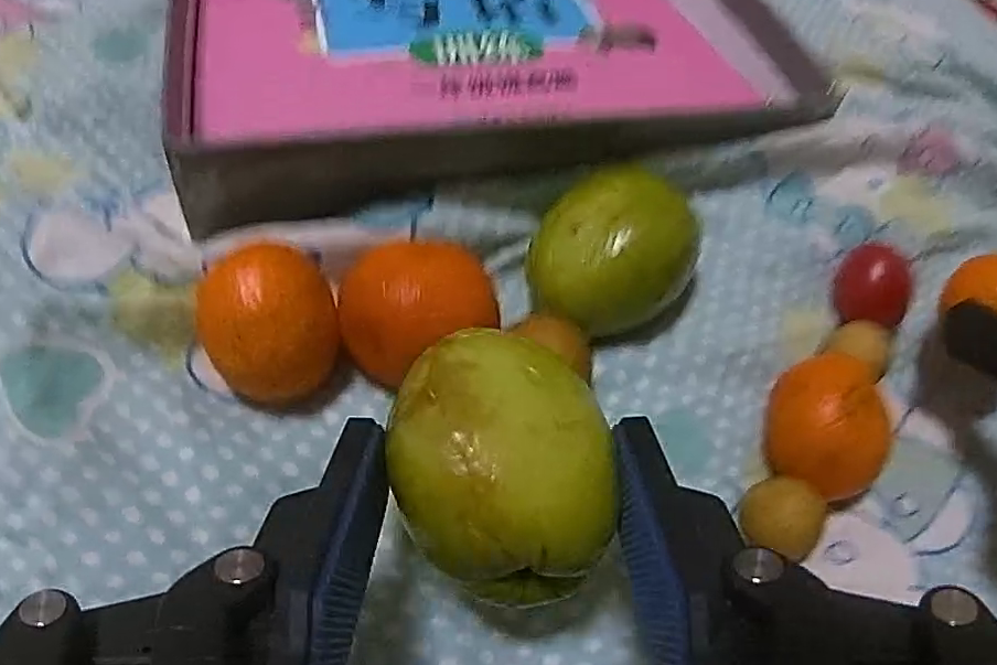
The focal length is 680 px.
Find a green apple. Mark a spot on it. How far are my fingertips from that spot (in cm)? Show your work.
Where the fingertips would meet: pixel (501, 437), depth ≈ 13.1 cm
Green apple: pixel (504, 472), depth ≈ 9.9 cm
Ahead = object depth - fingertip depth = 9.9 - 13.1 = -3.2 cm
Right of the fingertips ≈ 0.1 cm
Down from the fingertips ≈ -0.3 cm
Total distance = √(ahead² + right² + down²) = √((-3.2)² + 0.1² + (-0.3)²) = 3.2 cm
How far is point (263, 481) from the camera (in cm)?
13.9
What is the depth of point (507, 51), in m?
0.25
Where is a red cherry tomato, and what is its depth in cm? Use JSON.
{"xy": [874, 285], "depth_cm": 19.5}
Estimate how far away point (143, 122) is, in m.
0.20
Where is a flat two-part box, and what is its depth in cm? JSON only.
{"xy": [465, 141], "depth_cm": 18.3}
